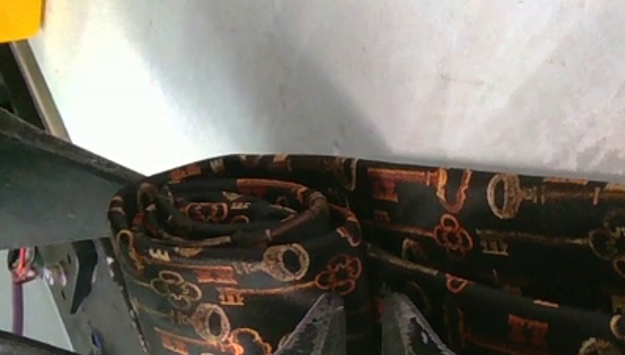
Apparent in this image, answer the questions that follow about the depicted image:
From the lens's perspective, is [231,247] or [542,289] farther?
[231,247]

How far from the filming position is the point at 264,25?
0.581 ft

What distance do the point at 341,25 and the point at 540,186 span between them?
6.3cm

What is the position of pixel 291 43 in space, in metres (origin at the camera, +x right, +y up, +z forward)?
(-0.005, 0.033, 0.169)

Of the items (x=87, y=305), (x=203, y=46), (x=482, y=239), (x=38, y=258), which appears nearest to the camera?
(x=482, y=239)

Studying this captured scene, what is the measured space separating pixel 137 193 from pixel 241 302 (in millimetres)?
43

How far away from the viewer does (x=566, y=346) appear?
10.2 centimetres

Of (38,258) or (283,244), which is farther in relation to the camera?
(38,258)

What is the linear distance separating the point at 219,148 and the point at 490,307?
0.118m

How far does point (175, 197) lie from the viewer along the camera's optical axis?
169 mm

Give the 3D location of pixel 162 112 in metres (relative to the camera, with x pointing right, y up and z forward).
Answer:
(-0.052, 0.022, 0.242)

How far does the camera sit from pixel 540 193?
0.109 m

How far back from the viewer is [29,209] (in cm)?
19.3

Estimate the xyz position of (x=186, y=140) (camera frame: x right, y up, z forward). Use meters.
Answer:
(-0.042, 0.012, 0.232)

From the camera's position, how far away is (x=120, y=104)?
0.276m

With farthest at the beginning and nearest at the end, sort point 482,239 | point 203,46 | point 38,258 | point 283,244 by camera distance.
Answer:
point 38,258
point 203,46
point 283,244
point 482,239

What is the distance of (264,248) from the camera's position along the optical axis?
5.45 inches

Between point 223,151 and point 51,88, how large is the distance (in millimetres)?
178

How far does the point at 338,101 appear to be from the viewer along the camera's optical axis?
0.158 meters

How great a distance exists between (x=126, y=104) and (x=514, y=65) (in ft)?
0.624

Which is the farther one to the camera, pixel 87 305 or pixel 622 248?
pixel 87 305

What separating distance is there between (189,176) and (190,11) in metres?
0.060

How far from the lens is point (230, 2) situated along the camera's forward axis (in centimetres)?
19.0
